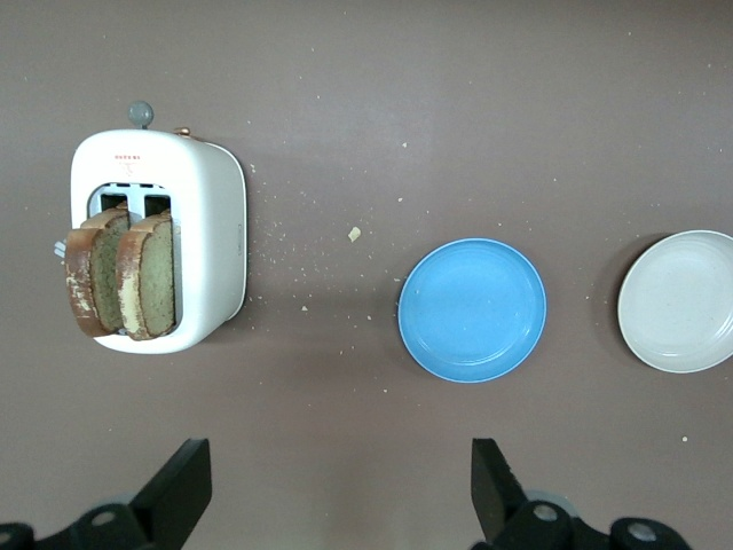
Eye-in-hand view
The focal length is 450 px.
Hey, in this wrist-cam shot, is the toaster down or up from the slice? Up.
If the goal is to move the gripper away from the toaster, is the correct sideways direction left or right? Right.
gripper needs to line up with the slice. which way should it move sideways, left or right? Left.
